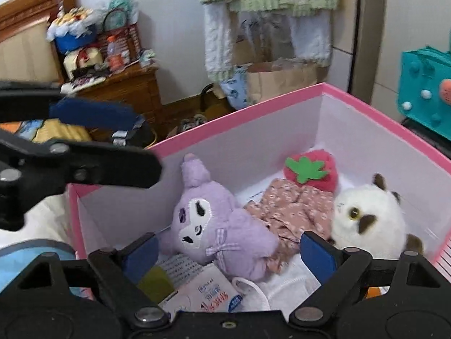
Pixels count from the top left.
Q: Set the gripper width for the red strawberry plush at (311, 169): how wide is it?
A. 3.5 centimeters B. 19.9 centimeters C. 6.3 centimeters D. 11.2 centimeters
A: C
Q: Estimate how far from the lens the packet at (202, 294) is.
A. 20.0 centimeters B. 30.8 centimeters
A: A
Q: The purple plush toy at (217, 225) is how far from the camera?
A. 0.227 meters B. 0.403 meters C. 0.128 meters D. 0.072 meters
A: A
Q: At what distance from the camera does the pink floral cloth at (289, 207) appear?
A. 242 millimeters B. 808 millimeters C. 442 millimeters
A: A
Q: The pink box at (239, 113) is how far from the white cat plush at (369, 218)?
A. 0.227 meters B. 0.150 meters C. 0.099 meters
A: B
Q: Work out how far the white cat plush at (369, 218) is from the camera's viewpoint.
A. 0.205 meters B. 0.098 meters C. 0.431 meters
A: A
